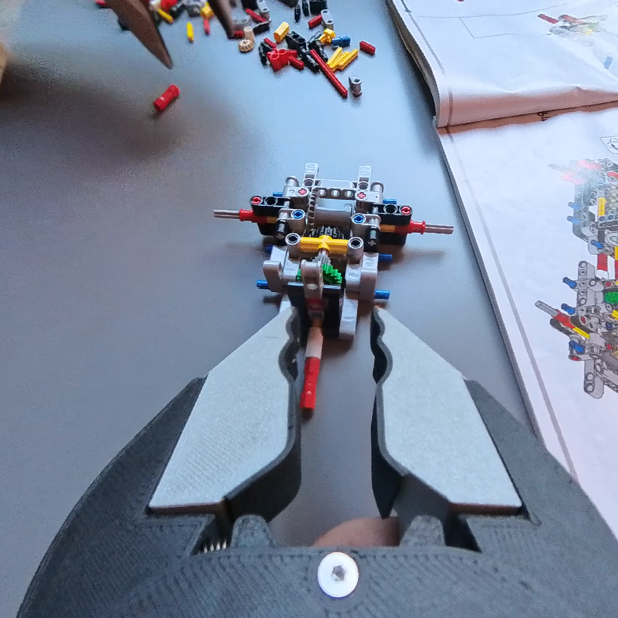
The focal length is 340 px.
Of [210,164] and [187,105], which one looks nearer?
[210,164]

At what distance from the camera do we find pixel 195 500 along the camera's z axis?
6.2 centimetres

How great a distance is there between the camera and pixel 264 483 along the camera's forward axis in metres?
0.065

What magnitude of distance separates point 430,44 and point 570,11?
12.3cm

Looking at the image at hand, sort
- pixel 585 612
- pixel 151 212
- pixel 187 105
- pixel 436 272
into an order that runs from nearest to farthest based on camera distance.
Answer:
pixel 585 612 → pixel 436 272 → pixel 151 212 → pixel 187 105

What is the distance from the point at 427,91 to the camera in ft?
0.851

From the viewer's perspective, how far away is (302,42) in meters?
0.301

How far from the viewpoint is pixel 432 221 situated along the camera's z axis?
20.2cm

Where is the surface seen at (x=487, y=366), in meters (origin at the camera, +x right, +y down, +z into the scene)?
(0.088, 0.029, 0.155)

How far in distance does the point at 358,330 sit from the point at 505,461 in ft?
0.370

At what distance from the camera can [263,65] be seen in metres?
0.303

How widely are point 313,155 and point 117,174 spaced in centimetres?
13.9

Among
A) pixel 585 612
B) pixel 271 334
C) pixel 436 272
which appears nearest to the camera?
pixel 585 612

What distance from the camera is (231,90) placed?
29.3cm

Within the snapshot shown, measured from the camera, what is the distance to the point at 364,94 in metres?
0.267

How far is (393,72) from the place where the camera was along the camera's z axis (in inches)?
10.85

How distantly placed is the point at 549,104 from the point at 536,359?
0.177 meters

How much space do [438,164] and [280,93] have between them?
0.458 feet

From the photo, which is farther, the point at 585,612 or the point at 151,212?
the point at 151,212

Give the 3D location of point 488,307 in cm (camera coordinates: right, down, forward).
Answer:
(9.5, 0.0, 17.0)

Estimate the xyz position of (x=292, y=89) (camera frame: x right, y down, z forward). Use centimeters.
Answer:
(-1.0, -16.7, 28.3)

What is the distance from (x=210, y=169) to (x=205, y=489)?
233mm

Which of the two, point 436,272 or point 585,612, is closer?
point 585,612
